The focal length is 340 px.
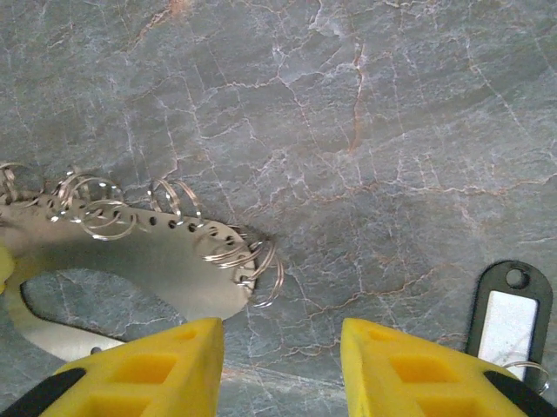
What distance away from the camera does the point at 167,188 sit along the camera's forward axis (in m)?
0.154

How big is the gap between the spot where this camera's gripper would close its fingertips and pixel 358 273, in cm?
4.9

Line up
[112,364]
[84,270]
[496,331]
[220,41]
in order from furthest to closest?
[84,270], [220,41], [496,331], [112,364]

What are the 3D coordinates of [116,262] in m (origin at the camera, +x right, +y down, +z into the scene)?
(-0.079, 0.027, 0.161)

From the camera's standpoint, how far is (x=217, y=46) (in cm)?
14.7

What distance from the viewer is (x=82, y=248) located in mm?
167

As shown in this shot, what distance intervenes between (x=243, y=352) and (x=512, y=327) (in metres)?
0.102

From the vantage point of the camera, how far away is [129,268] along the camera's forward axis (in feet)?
0.523

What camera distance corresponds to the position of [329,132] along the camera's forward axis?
134 millimetres

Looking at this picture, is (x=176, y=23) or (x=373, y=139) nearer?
(x=373, y=139)

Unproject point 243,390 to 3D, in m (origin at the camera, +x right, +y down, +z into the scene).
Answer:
(-0.017, 0.079, 0.145)

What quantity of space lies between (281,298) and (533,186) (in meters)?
0.100

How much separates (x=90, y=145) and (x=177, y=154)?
0.161ft

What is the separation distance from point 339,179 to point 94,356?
98 mm

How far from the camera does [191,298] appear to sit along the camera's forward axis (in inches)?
5.93

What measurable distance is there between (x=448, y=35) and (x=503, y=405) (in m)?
0.119

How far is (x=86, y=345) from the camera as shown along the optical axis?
167 millimetres

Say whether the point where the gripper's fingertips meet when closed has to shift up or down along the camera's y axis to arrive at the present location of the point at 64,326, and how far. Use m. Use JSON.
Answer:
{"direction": "down", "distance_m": 0.026}

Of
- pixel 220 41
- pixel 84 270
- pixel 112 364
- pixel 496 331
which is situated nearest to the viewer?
pixel 112 364

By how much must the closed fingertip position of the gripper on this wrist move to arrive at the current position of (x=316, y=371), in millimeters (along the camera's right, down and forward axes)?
(13, 32, 43)

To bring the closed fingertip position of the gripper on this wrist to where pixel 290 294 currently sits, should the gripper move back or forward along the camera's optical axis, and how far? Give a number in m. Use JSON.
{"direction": "forward", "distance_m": 0.046}

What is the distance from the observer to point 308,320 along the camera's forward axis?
0.450 feet

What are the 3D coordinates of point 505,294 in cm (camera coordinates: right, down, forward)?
(7.7, 3.1, 11.6)

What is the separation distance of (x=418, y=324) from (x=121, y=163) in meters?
0.146

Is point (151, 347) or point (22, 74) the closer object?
point (151, 347)

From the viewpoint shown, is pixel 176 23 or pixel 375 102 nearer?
pixel 375 102

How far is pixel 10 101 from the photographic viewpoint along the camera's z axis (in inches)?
7.04
